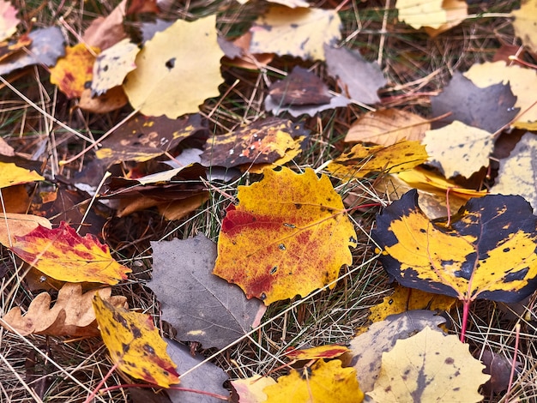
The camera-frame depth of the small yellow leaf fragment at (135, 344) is 13.2 inches.
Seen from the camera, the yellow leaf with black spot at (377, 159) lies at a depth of 15.3 inches.
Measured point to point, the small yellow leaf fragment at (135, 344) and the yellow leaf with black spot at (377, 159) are 5.7 inches apart.
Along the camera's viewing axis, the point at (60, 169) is 17.2 inches out.
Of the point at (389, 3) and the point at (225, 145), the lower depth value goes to the point at (225, 145).
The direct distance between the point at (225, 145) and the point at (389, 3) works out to 6.6 inches.
